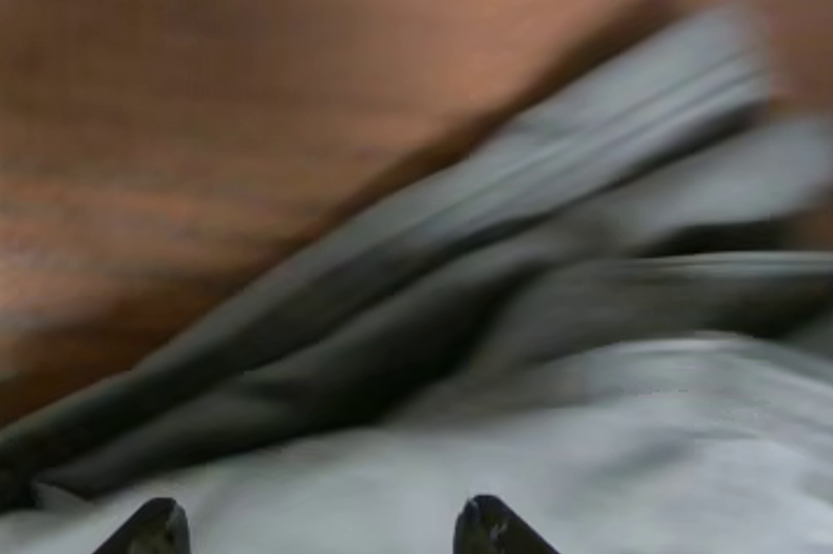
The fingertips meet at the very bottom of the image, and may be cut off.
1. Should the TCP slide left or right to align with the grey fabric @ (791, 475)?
Right
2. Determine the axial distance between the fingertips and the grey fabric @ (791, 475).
11.3 cm
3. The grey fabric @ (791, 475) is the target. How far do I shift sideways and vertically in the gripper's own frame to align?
Right 14.6 cm / down 9.0 cm
